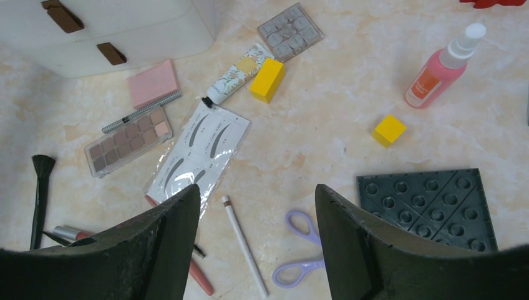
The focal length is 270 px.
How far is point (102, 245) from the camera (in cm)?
6.7
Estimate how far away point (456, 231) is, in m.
0.283
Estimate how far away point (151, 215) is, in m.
0.097
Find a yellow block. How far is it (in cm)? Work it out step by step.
Location: (265, 84)
Endpoints: (257, 99), (278, 61)
Size in pixels = sqrt((278 - 257)^2 + (99 - 61)^2) = 43 px
Real size ≈ 5.5 cm
Distance = focal length * real size / size in pixels = 270 * 5.5 / 43 = 34.5 cm
